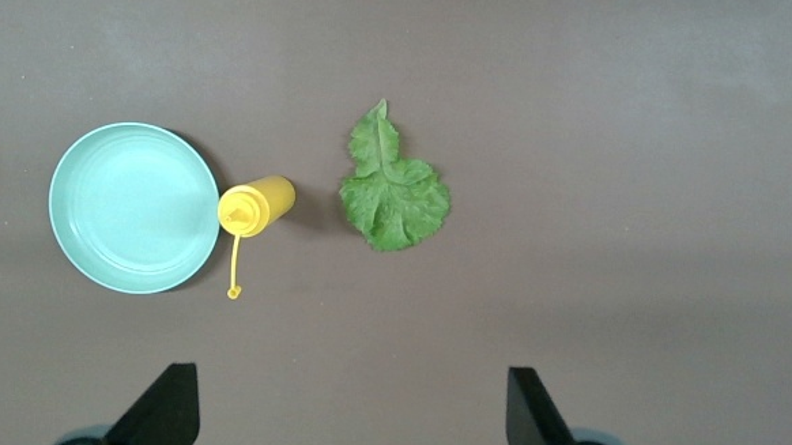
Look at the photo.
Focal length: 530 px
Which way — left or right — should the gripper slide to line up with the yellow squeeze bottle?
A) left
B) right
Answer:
A
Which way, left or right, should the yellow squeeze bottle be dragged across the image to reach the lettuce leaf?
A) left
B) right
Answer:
B
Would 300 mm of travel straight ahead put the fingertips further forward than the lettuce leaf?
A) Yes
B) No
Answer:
B
